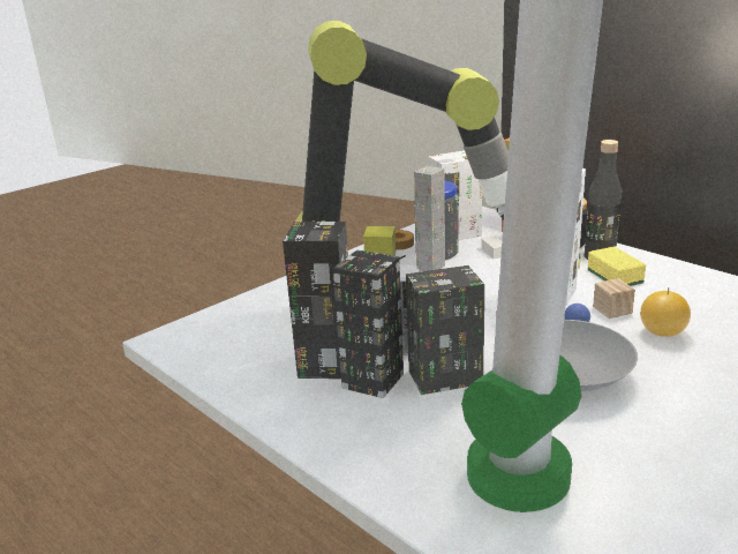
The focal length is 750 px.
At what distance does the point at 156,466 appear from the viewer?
2401 mm

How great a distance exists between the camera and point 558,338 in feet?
2.556

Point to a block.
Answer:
(491, 246)

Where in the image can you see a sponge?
[616, 266]

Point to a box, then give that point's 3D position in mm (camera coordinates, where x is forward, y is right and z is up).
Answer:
[445,328], at (1022, 105, -71)

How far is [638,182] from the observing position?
159.2 centimetres

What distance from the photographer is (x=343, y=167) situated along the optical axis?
1177mm

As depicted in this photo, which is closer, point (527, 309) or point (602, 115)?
point (527, 309)

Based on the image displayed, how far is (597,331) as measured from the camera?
3.722 ft

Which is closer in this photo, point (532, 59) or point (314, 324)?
point (532, 59)

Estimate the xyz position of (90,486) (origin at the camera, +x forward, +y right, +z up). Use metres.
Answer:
(2.333, -0.858, -0.645)

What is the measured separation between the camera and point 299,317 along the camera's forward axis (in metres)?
1.072

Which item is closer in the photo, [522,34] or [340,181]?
[522,34]

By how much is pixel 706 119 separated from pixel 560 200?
91.9 cm

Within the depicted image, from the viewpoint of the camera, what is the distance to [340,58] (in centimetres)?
108.1

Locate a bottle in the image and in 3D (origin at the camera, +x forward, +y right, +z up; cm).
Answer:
(604, 202), at (138.1, 44.1, 13.9)

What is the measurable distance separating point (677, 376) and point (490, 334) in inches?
11.45

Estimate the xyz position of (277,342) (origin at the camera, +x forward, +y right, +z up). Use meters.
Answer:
(1.220, -0.149, -0.106)

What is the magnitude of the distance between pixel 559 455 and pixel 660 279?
1.999 ft

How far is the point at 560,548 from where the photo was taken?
0.786 metres

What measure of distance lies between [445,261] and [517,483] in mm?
696
